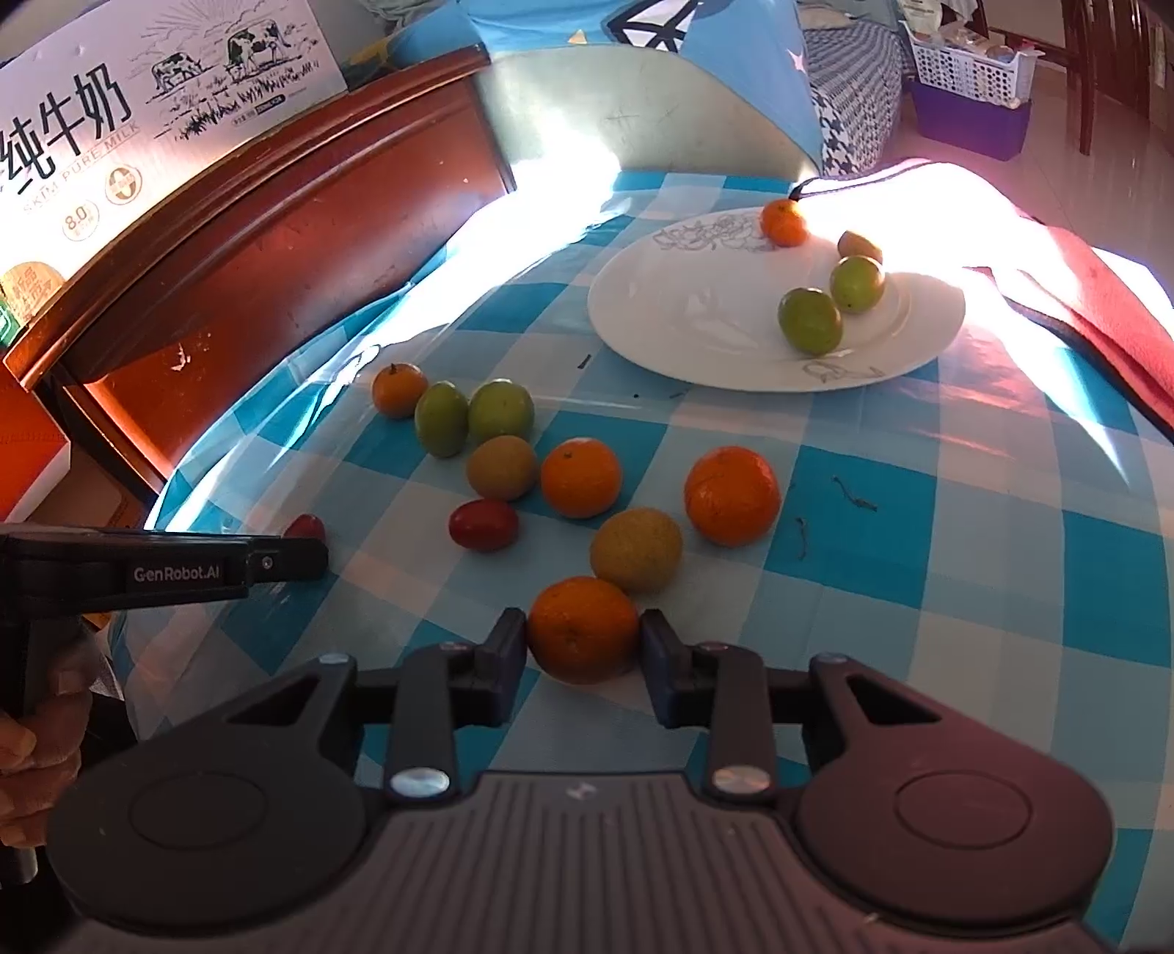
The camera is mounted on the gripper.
The red fruit seen at <483, 525>, as compared with the white plate seen at <687, 303>, is found further to the left in the image.
Along the image's vertical axis, the white plate seen at <687, 303> is displaced from the orange seen at <580, 627> in this direction: up.
Considering only the image's vertical axis, the way the white plate seen at <687, 303> lies from the red fruit seen at <483, 525> is up.
the orange seen at <580, 627> is the destination; in depth from the camera, the red fruit seen at <483, 525> goes closer
In distance from the camera, the white plate seen at <687, 303> compared with the orange seen at <580, 627> is farther.
